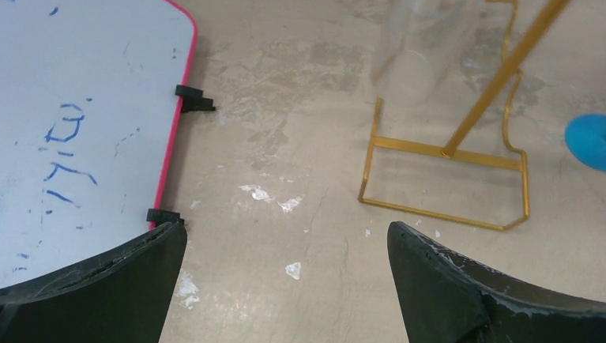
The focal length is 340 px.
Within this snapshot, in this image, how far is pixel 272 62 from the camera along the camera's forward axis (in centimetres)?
45.9

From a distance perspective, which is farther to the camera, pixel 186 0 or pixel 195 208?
pixel 186 0

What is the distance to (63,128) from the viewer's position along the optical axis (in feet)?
0.997

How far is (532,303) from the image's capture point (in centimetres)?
6.2

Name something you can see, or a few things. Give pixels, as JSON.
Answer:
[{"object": "clear glass", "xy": [420, 35]}]

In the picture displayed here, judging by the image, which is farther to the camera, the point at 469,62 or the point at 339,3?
the point at 339,3

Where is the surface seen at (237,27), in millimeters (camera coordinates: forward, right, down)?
(491, -95, -209)

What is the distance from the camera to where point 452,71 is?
43.4 centimetres

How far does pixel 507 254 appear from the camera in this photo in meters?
0.335

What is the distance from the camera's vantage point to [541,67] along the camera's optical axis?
1.405 feet

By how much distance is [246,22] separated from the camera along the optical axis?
0.494 metres

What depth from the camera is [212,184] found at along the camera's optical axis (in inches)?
15.25

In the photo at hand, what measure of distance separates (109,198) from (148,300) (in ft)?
0.800

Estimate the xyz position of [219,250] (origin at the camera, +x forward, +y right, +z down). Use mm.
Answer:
(355, -88, 82)

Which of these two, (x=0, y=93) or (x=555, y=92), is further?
(x=555, y=92)

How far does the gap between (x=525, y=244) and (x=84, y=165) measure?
1.422 ft

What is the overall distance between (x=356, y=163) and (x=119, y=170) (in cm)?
24.8

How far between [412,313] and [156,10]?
17.14 inches
